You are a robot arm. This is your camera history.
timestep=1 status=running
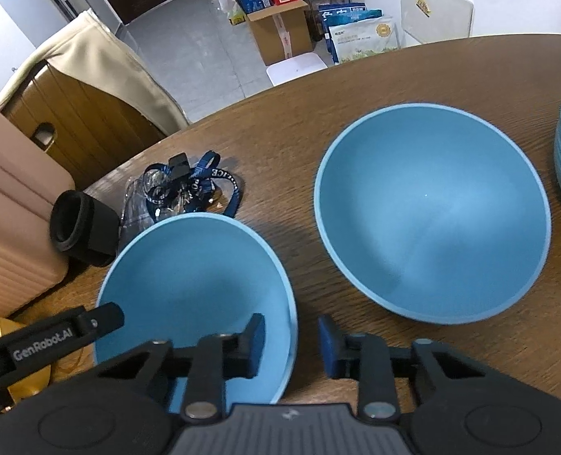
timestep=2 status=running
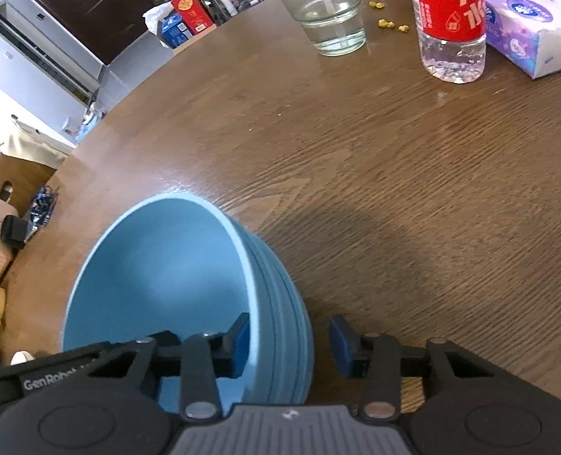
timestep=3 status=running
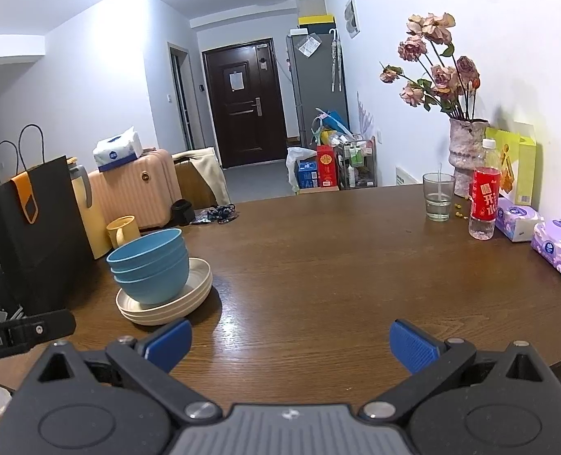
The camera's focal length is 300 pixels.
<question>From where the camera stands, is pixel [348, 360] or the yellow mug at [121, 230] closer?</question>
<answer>pixel [348, 360]</answer>
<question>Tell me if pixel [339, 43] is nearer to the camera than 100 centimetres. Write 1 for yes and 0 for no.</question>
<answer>0</answer>
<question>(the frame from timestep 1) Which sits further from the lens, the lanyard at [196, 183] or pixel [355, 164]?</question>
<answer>lanyard at [196, 183]</answer>
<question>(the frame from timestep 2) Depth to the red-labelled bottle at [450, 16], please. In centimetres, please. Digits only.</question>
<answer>16.1</answer>
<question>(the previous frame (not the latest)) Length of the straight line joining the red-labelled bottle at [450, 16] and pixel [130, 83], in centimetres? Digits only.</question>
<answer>338.6</answer>
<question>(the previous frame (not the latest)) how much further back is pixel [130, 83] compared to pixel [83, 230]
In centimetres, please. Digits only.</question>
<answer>232.9</answer>
